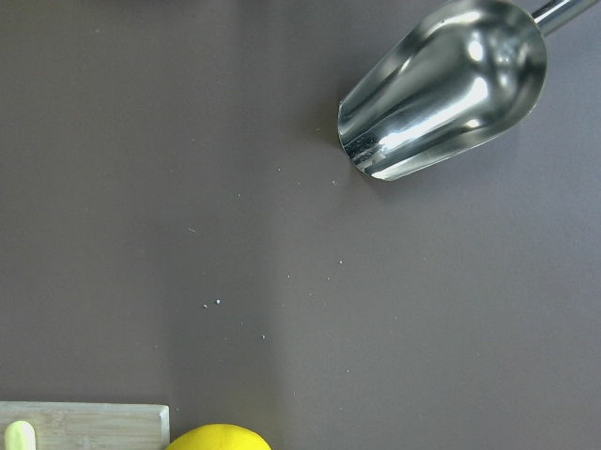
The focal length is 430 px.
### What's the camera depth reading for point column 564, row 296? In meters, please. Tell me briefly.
Estimated at 0.337 meters.

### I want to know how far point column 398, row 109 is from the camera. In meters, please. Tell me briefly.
I'd say 0.315 meters.

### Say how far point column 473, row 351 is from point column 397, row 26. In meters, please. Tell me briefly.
About 0.261 meters, straight-line.

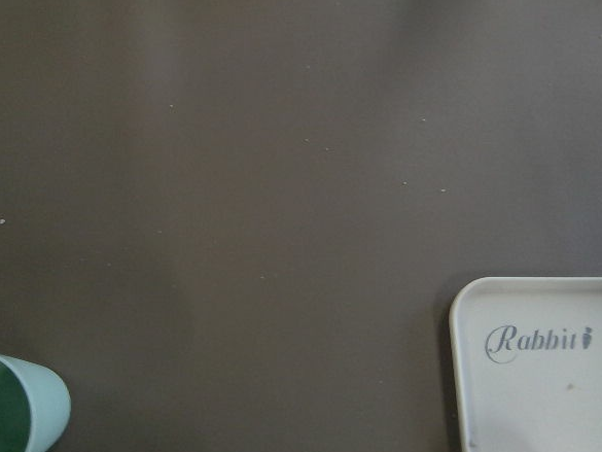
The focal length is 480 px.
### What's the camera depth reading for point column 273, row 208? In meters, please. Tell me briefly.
Estimated at 0.365 meters.

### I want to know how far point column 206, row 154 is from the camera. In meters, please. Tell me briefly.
I'd say 0.369 meters.

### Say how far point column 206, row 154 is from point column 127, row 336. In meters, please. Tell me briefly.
About 0.145 meters, straight-line.

